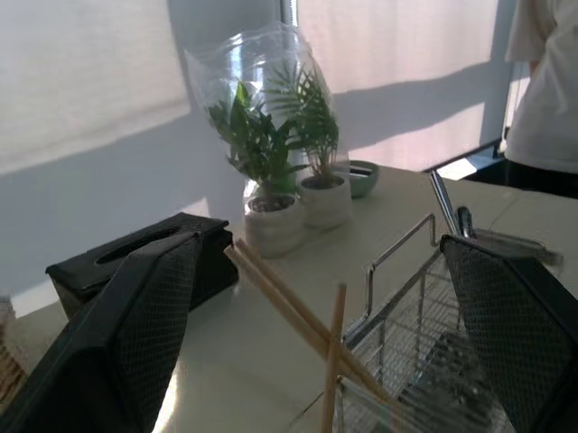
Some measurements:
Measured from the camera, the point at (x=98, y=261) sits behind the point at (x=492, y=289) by 35.9cm.
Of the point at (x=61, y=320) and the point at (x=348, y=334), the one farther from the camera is the point at (x=61, y=320).
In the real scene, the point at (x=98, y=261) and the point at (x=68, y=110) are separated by 35.7cm, point to point.
